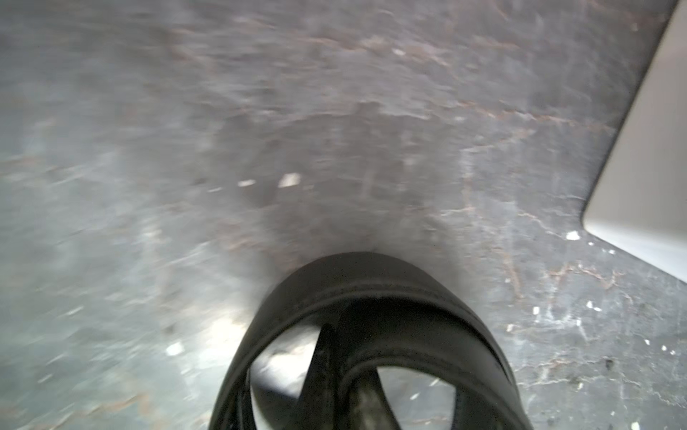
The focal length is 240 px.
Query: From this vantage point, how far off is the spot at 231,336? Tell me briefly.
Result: It's roughly 97 mm from the lens.
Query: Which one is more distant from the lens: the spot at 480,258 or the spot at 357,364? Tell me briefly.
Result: That's the spot at 480,258.
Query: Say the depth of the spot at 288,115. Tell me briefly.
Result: I'd say 92 mm.
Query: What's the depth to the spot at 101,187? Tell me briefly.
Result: Its depth is about 86 mm.
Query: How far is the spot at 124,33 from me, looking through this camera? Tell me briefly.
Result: 82 mm.
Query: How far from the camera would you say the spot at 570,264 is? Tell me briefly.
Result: 117 mm, roughly.
